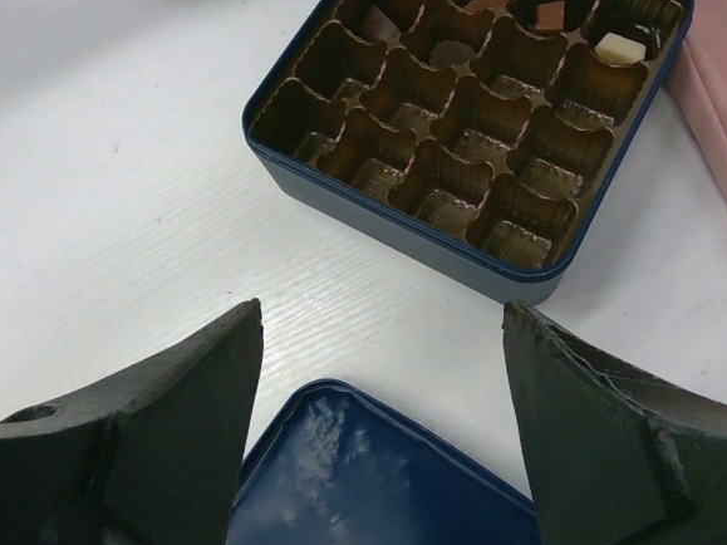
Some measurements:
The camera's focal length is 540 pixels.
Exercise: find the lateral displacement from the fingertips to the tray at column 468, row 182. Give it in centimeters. right: 4.5
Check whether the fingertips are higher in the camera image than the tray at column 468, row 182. no
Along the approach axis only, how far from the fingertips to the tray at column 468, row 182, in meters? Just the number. 0.128
